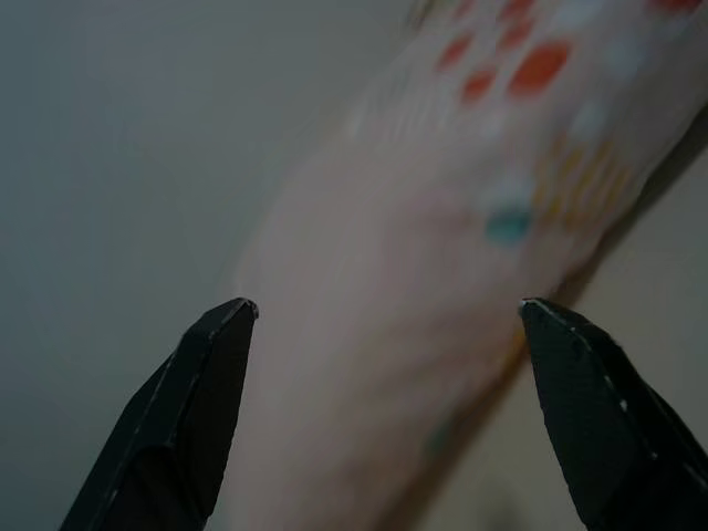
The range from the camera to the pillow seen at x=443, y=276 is 245mm.
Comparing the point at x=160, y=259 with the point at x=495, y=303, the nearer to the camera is the point at x=495, y=303.
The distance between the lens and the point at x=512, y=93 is 251mm.
